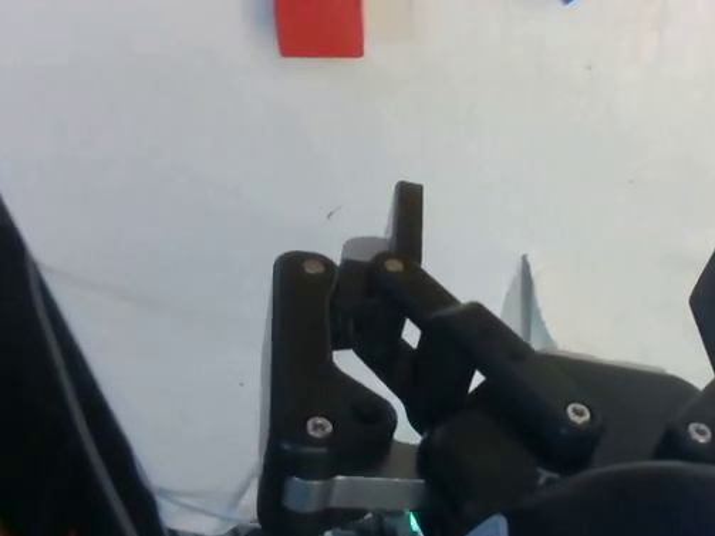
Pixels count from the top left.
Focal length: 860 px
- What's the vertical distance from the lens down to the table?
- 53.3 centimeters.
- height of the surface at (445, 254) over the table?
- 0.0 centimeters.
